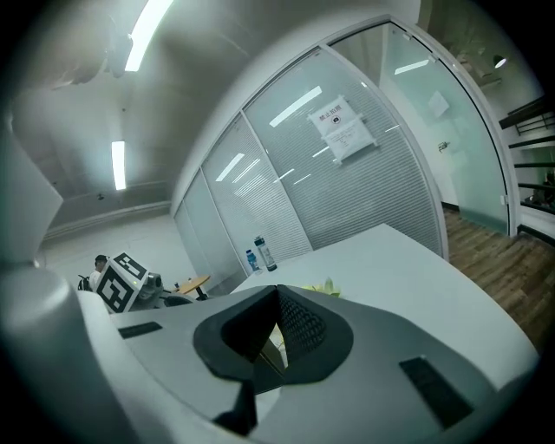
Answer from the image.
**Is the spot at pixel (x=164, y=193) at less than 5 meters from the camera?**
Yes

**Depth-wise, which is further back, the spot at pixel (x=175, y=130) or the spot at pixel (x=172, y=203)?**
spot at pixel (x=172, y=203)

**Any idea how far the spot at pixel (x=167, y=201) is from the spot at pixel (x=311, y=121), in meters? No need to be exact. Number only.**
3.8

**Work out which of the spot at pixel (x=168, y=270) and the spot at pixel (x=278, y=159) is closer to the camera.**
spot at pixel (x=278, y=159)

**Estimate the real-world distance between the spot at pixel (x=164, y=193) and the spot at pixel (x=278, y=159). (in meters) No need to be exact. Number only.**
3.8

